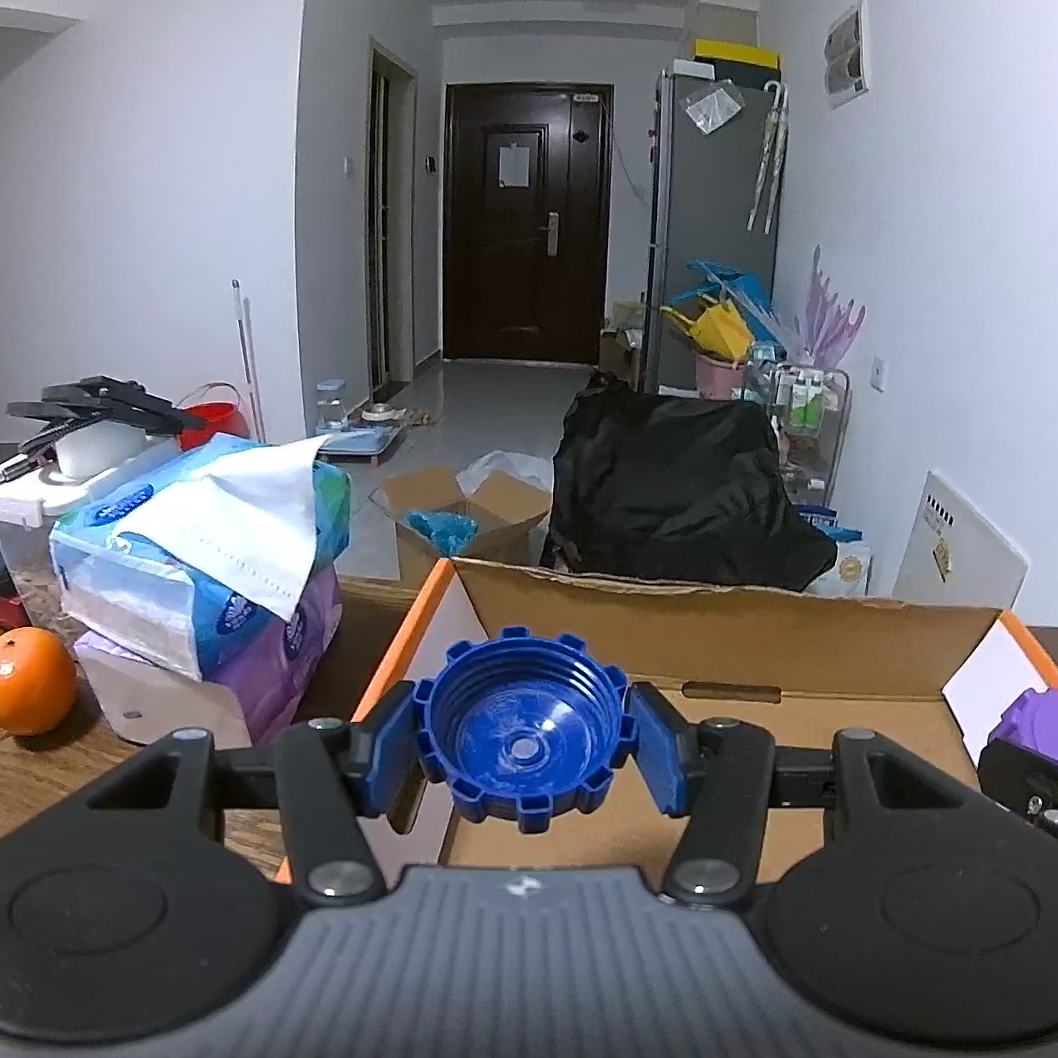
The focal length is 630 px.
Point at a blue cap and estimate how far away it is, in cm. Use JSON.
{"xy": [520, 733], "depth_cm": 14.8}
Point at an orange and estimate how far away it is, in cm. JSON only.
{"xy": [27, 680], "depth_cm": 24.6}
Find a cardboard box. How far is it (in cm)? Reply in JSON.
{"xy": [730, 645], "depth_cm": 31.8}
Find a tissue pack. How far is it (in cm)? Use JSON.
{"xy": [194, 554], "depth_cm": 23.2}
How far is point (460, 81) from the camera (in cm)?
348.1
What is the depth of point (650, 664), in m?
0.33
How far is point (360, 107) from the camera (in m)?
2.45
